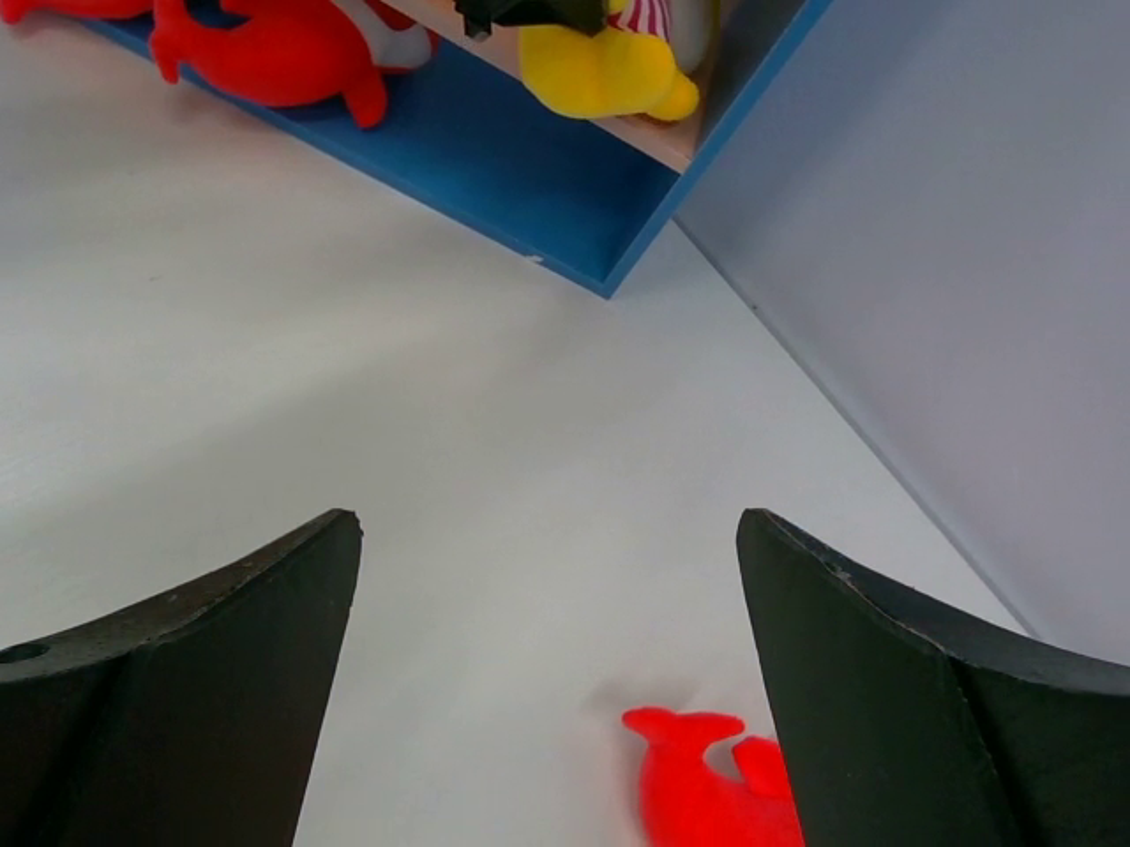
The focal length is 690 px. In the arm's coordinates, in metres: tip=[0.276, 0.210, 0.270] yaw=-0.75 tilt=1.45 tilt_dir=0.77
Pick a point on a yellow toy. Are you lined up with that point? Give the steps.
Yellow toy: pixel (625, 69)
Going straight down, the gripper lands at: (345, 720)
Gap right in the picture ≈ 0.066 m
Gap up in the picture ≈ 0.309 m
Picture right, in the arm's axes = (cos(yaw), sin(yaw)) = (cos(-0.75), sin(-0.75)) = (0.732, -0.682)
Picture up, in the arm's axes = (-sin(yaw), cos(yaw)) = (0.682, 0.732)
Move = gap right * picture right + gap up * picture up = 0.066 * (0.732, -0.682) + 0.309 * (0.682, 0.732) = (0.259, 0.181) m
Target = tip + move = (0.276, 0.210) + (0.259, 0.181) = (0.535, 0.391) m
Distance to move = sqrt(0.259^2 + 0.181^2) = 0.316 m
Lined up (within 0.02 m)? 0.316 >= 0.02, so no
